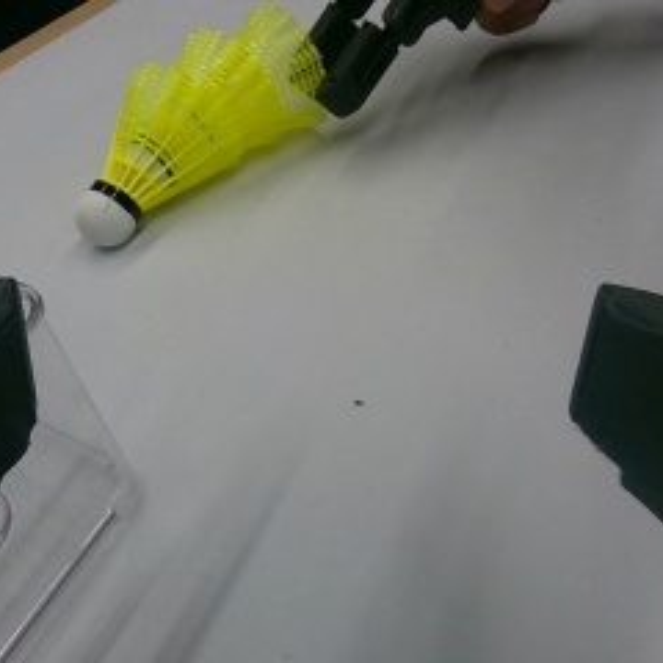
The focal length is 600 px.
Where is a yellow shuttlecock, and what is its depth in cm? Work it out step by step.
Pixel: (214, 106)
Endpoints: (102, 172), (311, 43)
Apparent span = √((311 - 102)² + (172 - 43)²) = 246 px
Actual span ≈ 11.7 cm
Depth = focal length × actual span / apparent span = 600 × 11.7 / 246 = 28.5 cm
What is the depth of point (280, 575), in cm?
16.2
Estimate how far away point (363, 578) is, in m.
0.157
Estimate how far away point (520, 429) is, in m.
0.180
